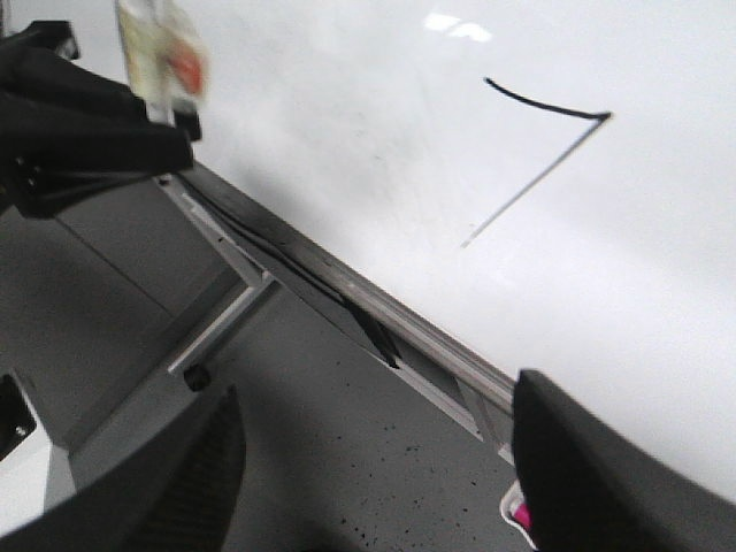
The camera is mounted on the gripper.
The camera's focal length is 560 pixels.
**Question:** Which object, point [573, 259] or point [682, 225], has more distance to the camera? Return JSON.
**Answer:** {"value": "point [573, 259]"}

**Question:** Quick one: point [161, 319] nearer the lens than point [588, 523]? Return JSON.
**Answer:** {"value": false}

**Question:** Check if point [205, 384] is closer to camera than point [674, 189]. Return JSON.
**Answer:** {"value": false}

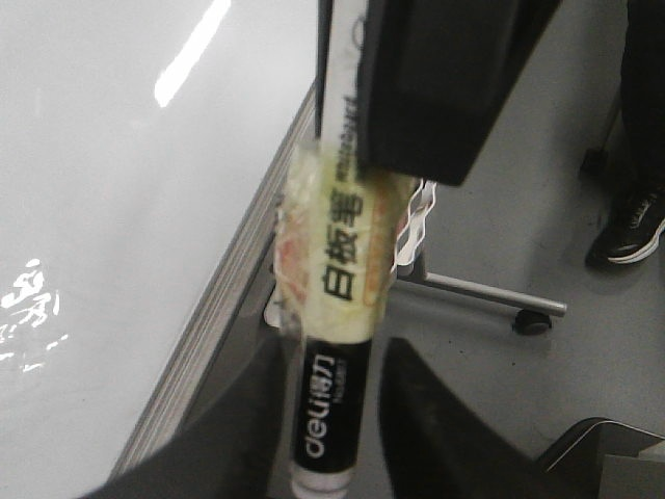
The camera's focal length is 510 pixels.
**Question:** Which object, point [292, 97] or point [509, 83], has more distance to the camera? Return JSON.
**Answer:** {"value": "point [292, 97]"}

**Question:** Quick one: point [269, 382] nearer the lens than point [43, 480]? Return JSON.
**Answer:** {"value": true}

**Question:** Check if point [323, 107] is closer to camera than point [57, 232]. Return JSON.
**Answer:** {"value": true}

